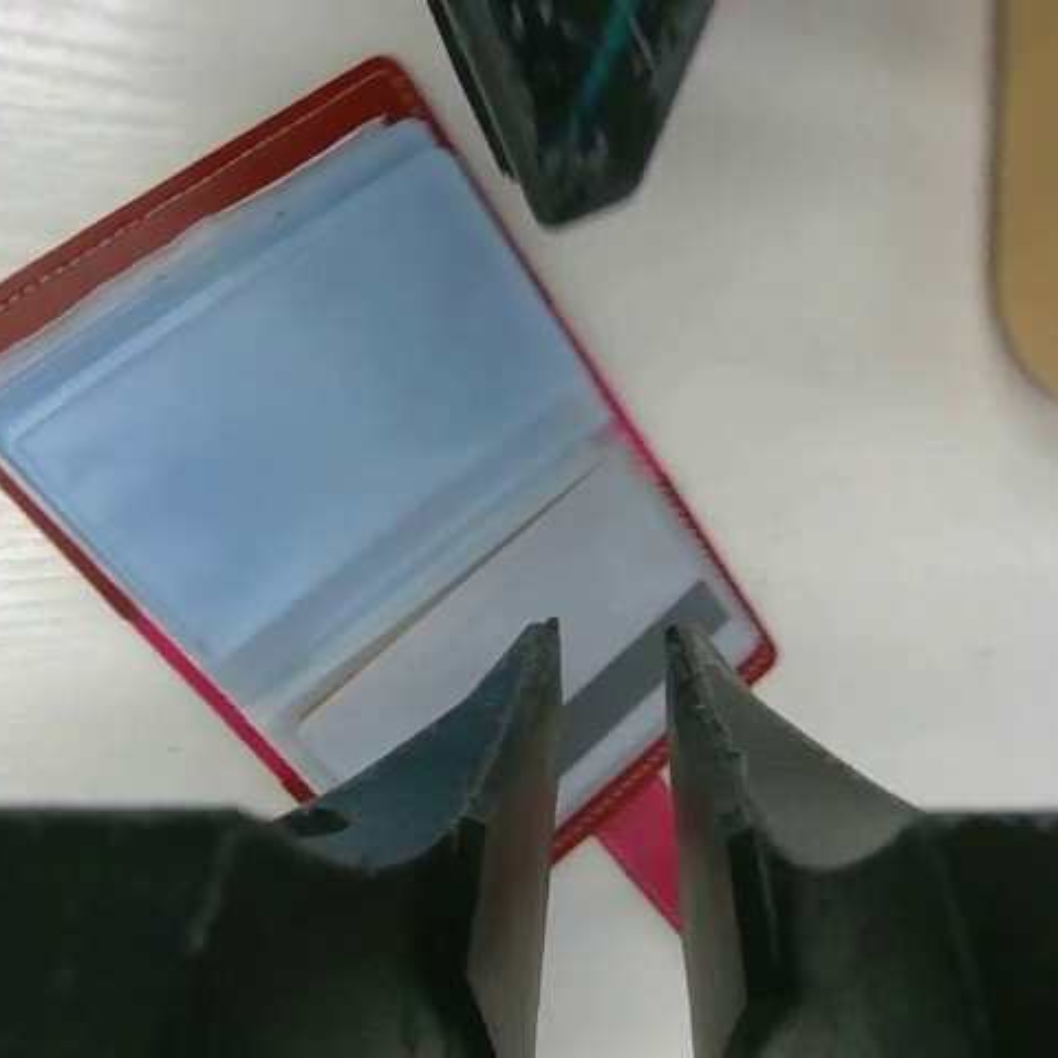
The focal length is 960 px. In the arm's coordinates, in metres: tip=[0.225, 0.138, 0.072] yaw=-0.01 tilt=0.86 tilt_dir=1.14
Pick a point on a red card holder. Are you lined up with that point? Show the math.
Red card holder: pixel (369, 100)
Spot straight below the gripper: (505, 585)
Gap right in the image ≈ -0.024 m
Gap up in the image ≈ 0.095 m
Image right, in the arm's axes = (cos(yaw), sin(yaw)) = (cos(-0.01), sin(-0.01)) = (1.000, -0.010)
Image up, in the arm's axes = (-sin(yaw), cos(yaw)) = (0.010, 1.000)
Move = gap right · image right + gap up · image up = -0.024 · (1.000, -0.010) + 0.095 · (0.010, 1.000) = (-0.023, 0.095) m
Goal = tip + move = (0.225, 0.138) + (-0.023, 0.095) = (0.202, 0.233) m
Distance to move = √((-0.023)² + 0.095²) = 0.098 m
Lined up (within 0.02 m)? 0.098 ≥ 0.02, so no
